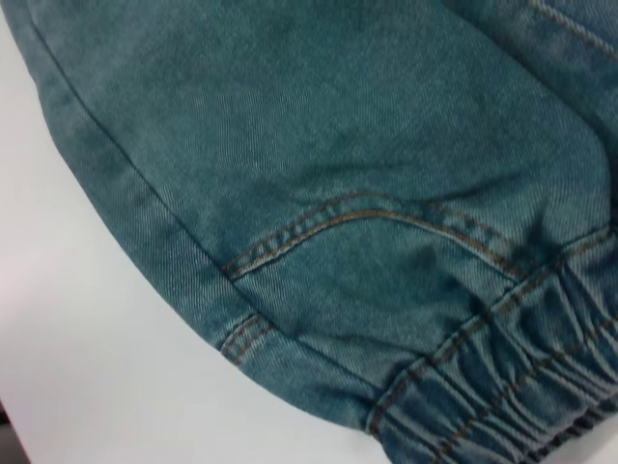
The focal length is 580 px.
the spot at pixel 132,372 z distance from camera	0.25 m
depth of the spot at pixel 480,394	0.20 m
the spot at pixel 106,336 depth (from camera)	0.26 m
